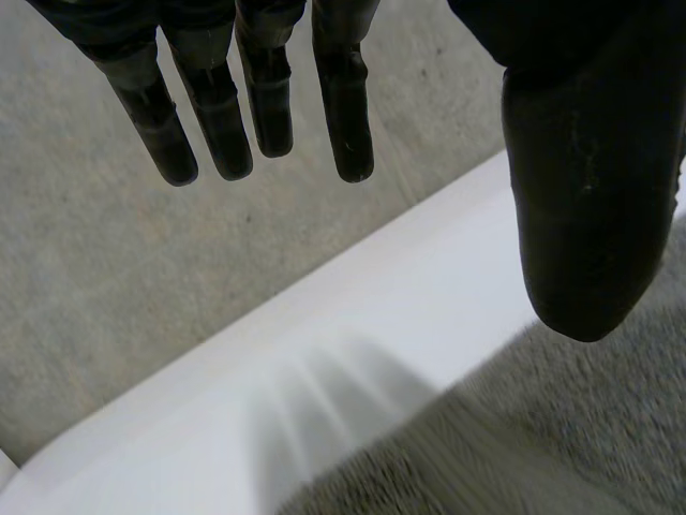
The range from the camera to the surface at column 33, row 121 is 17.3 in.
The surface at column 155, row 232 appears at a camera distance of 19.2 in.
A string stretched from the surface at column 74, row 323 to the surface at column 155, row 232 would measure 5.3 in.
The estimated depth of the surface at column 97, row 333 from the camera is 18.8 in.
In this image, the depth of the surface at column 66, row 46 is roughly 17.4 in.
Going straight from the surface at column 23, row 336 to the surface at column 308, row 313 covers 12.5 in.
